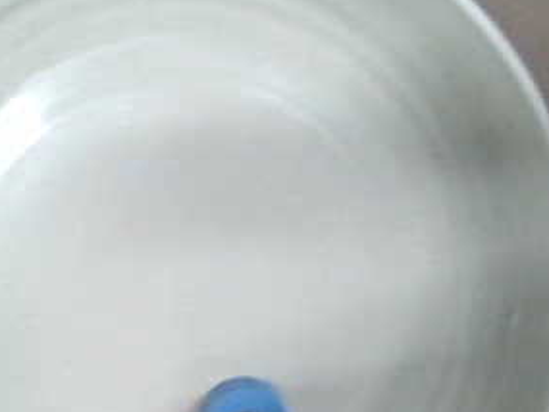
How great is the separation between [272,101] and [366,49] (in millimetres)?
26

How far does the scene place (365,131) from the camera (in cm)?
19.7

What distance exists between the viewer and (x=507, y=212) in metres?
0.194

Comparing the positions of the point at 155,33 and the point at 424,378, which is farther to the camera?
the point at 424,378

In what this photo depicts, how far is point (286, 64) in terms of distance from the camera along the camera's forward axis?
0.191 metres

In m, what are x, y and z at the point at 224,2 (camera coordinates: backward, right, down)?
(-0.183, -0.012, -0.048)

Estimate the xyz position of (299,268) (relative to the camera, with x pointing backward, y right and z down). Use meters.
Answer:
(-0.200, 0.006, 0.017)

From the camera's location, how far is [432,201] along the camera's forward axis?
0.200 metres

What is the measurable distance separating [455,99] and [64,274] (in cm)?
10.7

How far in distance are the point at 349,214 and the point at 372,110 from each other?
0.027 meters

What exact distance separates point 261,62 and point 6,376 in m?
0.105

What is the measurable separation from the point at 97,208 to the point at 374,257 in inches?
2.93

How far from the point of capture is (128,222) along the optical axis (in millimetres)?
191

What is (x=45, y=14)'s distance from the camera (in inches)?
6.91

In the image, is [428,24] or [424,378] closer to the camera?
[428,24]

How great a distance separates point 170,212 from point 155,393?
5.0cm

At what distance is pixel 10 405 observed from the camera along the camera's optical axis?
19.0cm

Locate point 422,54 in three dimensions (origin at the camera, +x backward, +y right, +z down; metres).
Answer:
(-0.186, 0.035, -0.036)

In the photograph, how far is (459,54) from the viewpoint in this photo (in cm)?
18.3

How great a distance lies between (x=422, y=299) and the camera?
205 mm
